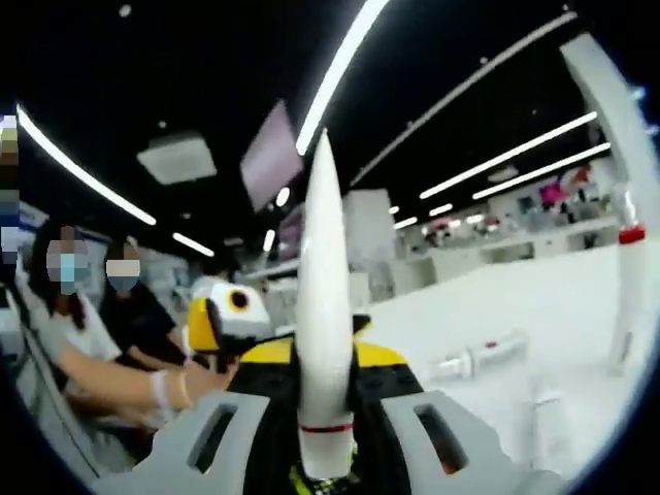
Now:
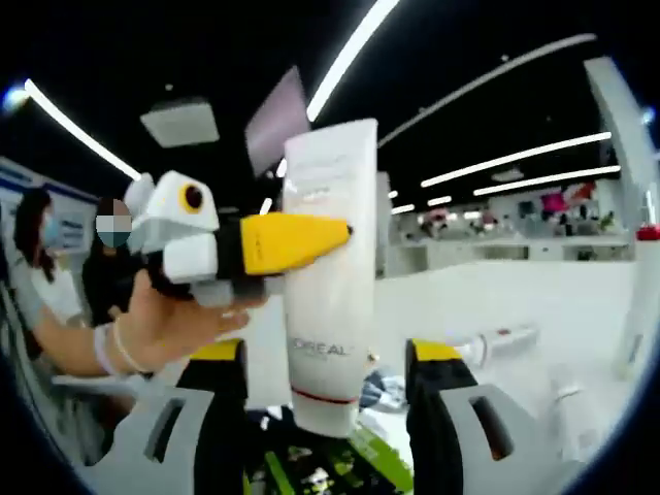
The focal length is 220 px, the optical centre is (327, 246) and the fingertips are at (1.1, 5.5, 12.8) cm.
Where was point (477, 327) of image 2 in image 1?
[470, 341]
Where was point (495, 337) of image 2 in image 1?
[482, 350]
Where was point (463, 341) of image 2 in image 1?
[452, 356]
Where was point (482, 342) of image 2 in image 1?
[469, 356]
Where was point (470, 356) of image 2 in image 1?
[459, 370]
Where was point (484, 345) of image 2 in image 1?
[471, 359]
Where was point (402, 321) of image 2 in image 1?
[400, 342]
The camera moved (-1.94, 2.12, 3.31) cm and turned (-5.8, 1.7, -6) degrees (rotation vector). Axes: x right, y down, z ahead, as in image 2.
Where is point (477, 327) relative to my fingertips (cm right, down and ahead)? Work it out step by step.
In image 1: (470, 341)
Lens distortion: too large to triangulate
Estimated depth ~ 24.4 cm
Right of the camera ~ 21.4 cm
Down from the camera ~ 11.6 cm
Offset = (right, down, depth) - fingertips = (21.4, 11.6, 24.4) - (1.1, 5.5, 12.8) = (20.3, 6.1, 11.6) cm
Between the fingers? no
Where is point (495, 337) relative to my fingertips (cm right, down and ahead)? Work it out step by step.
In image 1: (482, 350)
Lens distortion: too large to triangulate
Estimated depth ~ 15.8 cm
Right of the camera ~ 16.8 cm
Down from the camera ~ 9.2 cm
Offset = (right, down, depth) - fingertips = (16.8, 9.2, 15.8) - (1.1, 5.5, 12.8) = (15.7, 3.7, 3.0) cm
Between the fingers? no
